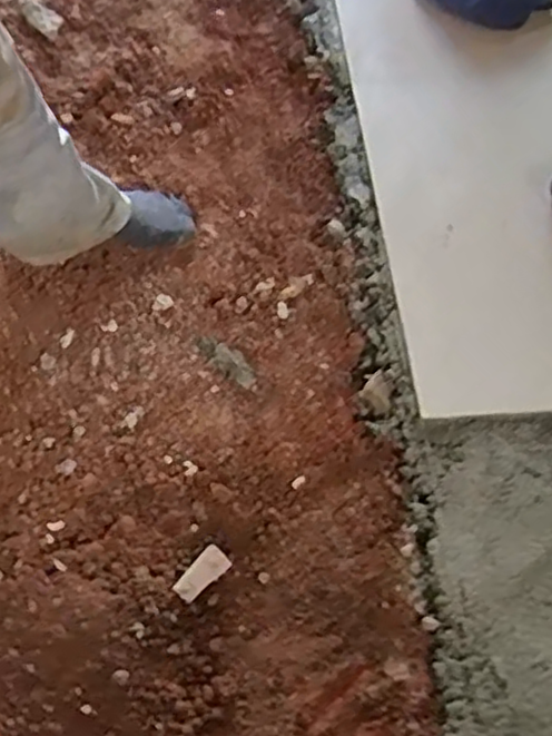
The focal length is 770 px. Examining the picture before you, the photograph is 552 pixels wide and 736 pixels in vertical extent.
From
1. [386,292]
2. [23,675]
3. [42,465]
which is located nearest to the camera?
[23,675]

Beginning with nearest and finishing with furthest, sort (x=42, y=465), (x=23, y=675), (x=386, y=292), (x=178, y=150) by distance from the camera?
1. (x=23, y=675)
2. (x=42, y=465)
3. (x=386, y=292)
4. (x=178, y=150)

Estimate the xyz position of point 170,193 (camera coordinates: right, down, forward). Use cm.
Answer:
(-15.8, -26.0, 114.7)

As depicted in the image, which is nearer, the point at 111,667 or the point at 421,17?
the point at 111,667

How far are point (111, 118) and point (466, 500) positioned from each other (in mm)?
784

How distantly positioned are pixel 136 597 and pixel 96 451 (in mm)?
195

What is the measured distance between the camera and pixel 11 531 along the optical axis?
88.5 centimetres

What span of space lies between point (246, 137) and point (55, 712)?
2.829 feet

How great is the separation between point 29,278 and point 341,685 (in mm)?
664

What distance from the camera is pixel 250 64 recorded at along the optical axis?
4.268 ft

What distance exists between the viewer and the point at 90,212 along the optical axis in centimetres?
102.6

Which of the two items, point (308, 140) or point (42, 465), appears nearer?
point (42, 465)

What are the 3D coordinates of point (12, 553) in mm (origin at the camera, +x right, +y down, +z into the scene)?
(-299, 211, 865)

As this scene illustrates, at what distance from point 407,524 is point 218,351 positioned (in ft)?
1.079

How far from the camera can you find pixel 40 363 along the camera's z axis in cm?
100.3

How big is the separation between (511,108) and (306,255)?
0.411 m

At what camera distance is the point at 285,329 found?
42.25 inches

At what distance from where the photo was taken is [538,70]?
1.263m

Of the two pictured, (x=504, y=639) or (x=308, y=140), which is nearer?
(x=504, y=639)

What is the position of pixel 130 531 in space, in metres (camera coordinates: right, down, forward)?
(-0.171, 0.192, 0.901)

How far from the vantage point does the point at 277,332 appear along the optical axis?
1064 millimetres

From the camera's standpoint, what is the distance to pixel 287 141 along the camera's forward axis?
1.223m

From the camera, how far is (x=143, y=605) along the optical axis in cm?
85.4
